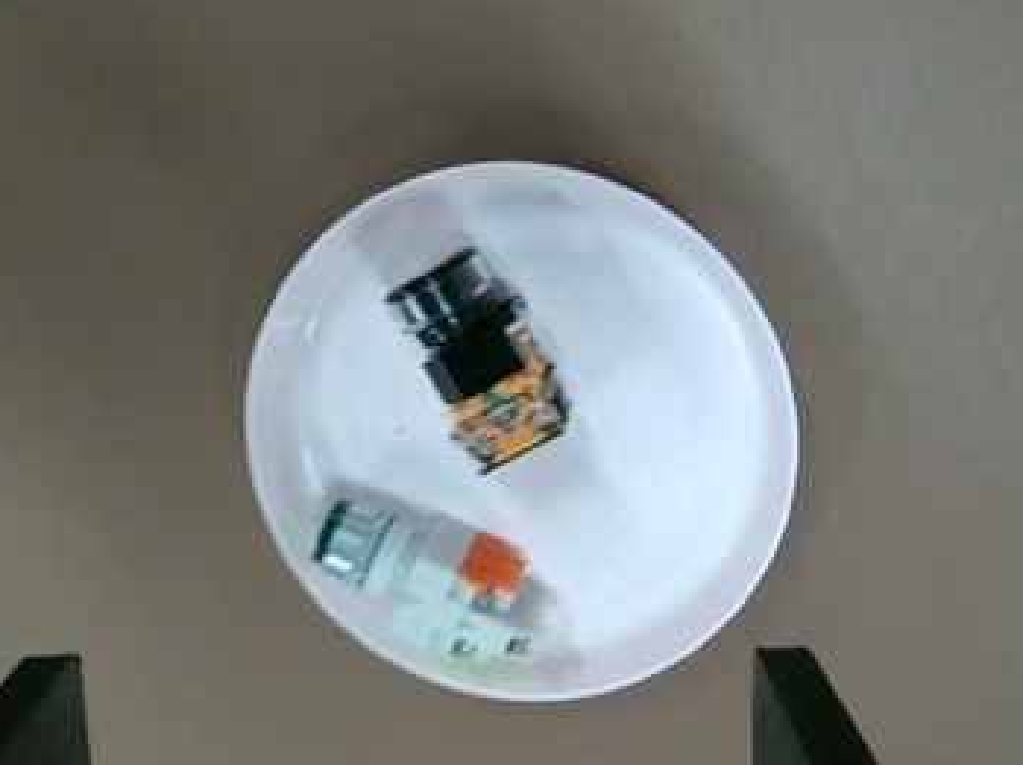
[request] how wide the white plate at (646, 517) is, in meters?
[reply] 0.186
